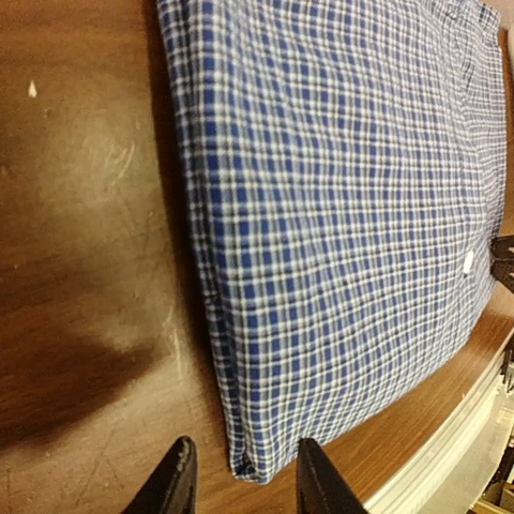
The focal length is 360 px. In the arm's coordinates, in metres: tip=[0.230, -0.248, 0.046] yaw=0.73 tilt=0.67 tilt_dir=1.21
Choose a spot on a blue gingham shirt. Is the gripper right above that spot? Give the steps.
Blue gingham shirt: pixel (342, 122)
Where the gripper would land: (184, 401)
Error right in the image ≈ 0.052 m
Error up in the image ≈ 0.101 m
Image right, in the arm's axes = (cos(yaw), sin(yaw)) = (cos(0.73), sin(0.73)) = (0.745, 0.667)
Image up, in the arm's axes = (-sin(yaw), cos(yaw)) = (-0.667, 0.745)
Move = error right × image right + error up × image up = 0.052 × (0.745, 0.667) + 0.101 × (-0.667, 0.745) = (-0.029, 0.110) m
Goal = tip + move = (0.230, -0.248) + (-0.029, 0.110) = (0.201, -0.138) m
Length of the move = √((-0.029)² + 0.110²) = 0.114 m
Lined up (within 0.02 m)? 0.114 ≥ 0.02, so no
